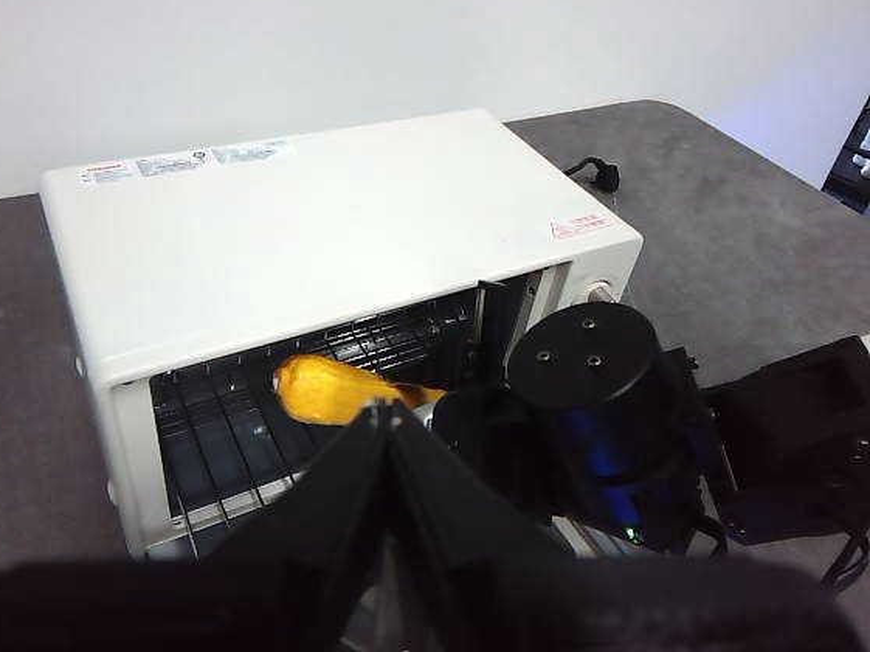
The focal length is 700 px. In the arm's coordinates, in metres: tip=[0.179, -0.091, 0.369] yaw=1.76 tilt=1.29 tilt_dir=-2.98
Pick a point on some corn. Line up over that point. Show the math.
Corn: at (323, 388)
Going straight down, the gripper lands: below the picture
Error right in the picture ≈ -0.019 m
Error up in the picture ≈ 0.236 m
Picture right, in the arm's axes = (cos(yaw), sin(yaw)) = (cos(1.76), sin(1.76)) = (-0.188, 0.982)
Picture up, in the arm's axes = (-sin(yaw), cos(yaw)) = (-0.982, -0.188)
Move = error right × picture right + error up × picture up = -0.019 × (-0.188, 0.982) + 0.236 × (-0.982, -0.188) = (-0.228, -0.063) m
New position = tip + move = (0.179, -0.091) + (-0.228, -0.063) = (-0.049, -0.154) m
Length of the move = √((-0.228)² + (-0.063)²) = 0.237 m
Already lined up (within 0.02 m)? 0.237 ≥ 0.02, so no
